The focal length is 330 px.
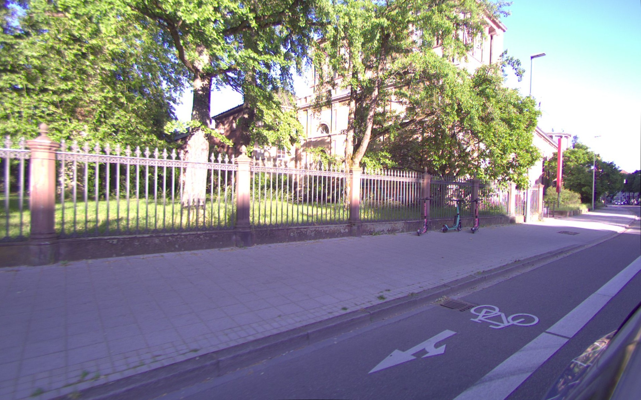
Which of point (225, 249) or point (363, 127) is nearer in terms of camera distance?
point (225, 249)

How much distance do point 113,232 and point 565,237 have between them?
14.4 metres

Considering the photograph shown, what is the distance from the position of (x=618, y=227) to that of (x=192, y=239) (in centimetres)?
1982

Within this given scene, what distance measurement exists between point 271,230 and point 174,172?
2625mm

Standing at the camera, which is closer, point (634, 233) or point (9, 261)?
point (9, 261)

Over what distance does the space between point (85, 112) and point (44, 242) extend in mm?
17895

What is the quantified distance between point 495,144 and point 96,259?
15.1 m

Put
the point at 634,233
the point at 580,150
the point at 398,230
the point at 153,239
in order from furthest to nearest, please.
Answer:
the point at 580,150 > the point at 634,233 > the point at 398,230 > the point at 153,239

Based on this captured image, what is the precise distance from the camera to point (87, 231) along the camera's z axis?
6.37 metres

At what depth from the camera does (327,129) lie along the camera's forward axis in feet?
115

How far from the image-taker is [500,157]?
17.1m

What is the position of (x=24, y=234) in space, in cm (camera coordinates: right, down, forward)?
(-485, 61, 551)

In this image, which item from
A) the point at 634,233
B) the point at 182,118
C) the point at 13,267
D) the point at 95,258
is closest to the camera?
the point at 13,267

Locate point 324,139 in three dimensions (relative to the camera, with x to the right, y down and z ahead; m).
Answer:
(0.79, -5.22, 31.69)

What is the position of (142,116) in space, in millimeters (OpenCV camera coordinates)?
(-13884, -6112, 26488)

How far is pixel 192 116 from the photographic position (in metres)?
10.4

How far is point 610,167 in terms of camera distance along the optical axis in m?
42.3

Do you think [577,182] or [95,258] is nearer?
[95,258]

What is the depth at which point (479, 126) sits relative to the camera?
45.0ft

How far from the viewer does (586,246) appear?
10.5 metres

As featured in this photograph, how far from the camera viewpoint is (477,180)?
14440mm

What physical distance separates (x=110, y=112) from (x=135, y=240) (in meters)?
19.0

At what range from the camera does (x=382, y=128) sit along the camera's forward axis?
1447 centimetres
